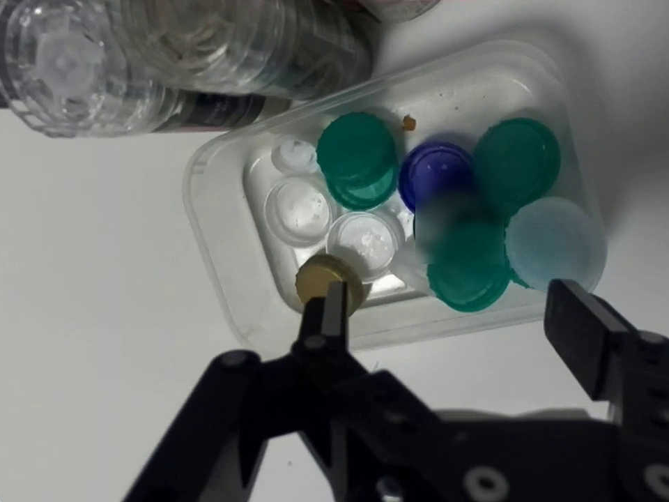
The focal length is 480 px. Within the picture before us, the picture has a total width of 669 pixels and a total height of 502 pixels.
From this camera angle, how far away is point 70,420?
379 mm

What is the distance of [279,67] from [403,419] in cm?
11.9

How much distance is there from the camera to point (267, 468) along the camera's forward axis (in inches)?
12.90

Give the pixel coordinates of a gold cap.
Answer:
(323,275)

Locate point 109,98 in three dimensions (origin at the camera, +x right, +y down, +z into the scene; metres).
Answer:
(-0.070, -0.048, 0.153)

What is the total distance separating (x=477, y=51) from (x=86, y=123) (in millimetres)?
172

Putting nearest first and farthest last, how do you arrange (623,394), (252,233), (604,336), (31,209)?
(623,394) < (604,336) < (252,233) < (31,209)

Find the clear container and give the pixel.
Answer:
[218, 209]

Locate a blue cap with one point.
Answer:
[434,173]

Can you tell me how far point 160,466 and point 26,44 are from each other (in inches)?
5.40

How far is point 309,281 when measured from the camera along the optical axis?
26.3 cm

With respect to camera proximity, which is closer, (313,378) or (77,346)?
(313,378)

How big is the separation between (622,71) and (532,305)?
0.118m

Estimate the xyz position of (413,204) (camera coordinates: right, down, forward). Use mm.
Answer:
(40, -23, 238)

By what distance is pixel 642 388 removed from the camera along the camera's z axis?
91 millimetres

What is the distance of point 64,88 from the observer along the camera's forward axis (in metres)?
0.153

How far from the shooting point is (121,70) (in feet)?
0.486

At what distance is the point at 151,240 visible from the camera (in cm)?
31.4

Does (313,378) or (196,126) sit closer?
(313,378)

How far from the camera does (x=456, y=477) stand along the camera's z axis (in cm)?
7.2
